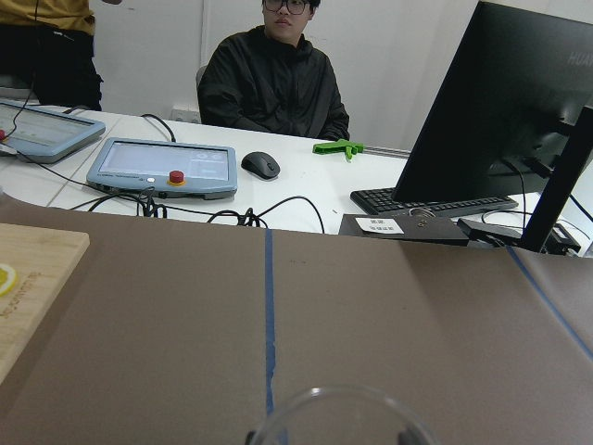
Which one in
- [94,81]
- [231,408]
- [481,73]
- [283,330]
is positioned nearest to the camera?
[231,408]

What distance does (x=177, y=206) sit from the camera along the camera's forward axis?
84.4cm

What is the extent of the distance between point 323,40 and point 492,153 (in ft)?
6.061

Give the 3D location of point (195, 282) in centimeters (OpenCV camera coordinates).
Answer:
(-12.5, 7.5, 52.4)

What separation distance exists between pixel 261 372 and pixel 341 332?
0.110 metres

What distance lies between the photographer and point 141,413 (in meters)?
0.371

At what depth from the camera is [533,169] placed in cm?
79.6

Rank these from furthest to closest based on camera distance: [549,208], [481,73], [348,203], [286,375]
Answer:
[348,203], [549,208], [481,73], [286,375]

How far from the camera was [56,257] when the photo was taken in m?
0.493

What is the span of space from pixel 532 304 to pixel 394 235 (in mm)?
244

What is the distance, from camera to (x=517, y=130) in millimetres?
713

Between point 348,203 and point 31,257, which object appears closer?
point 31,257

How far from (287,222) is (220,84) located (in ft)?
2.315

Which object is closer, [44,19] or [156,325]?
[156,325]

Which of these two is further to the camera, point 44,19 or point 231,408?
point 44,19

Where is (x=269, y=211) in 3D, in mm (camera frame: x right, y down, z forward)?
(-60, -19, 896)

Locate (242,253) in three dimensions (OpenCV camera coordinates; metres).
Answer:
(-0.076, 0.045, 0.589)

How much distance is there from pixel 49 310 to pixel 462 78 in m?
0.588

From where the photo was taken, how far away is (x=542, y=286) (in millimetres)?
642

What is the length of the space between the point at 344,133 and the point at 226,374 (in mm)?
1259

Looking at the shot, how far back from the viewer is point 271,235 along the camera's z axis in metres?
0.637

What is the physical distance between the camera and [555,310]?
59.8 cm

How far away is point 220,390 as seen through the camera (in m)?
0.403
